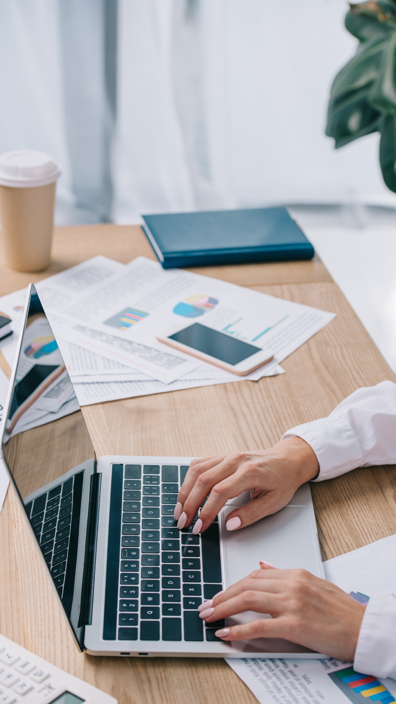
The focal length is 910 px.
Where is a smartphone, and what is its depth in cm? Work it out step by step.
Position in the image: (217, 348)
Endpoints: (158, 335), (269, 360)
Size in pixels = √((269 - 158)² + (360 - 335)²) = 114 px
Real size ≈ 13.3 cm
Distance from the camera = focal length × real size / size in pixels = 910 × 13.3 / 114 = 106.2 cm
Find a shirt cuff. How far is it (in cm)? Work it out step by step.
Position in the image: (330, 446)
Endpoints: (301, 424), (356, 466)
Size in pixels = √((356 - 301)² + (466 - 424)²) = 69 px
Real size ≈ 6.8 cm
Distance from the camera = focal length × real size / size in pixels = 910 × 6.8 / 69 = 89.7 cm
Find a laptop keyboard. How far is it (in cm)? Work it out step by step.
Position in the image: (156, 561)
Endpoints: (143, 465), (168, 640)
Size in pixels = √((168 - 143)² + (640 - 465)²) = 177 px
Real size ≈ 15.5 cm
Distance from the camera = focal length × real size / size in pixels = 910 × 15.5 / 177 = 79.7 cm
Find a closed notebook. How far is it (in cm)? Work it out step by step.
Position in the image: (226, 237)
Endpoints: (149, 237), (305, 237)
Size in pixels = 305 - 149 = 156 px
Real size ≈ 21.9 cm
Distance from the camera = focal length × real size / size in pixels = 910 × 21.9 / 156 = 127.8 cm
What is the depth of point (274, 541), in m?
0.826
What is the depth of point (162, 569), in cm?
79.9
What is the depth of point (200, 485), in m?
0.844
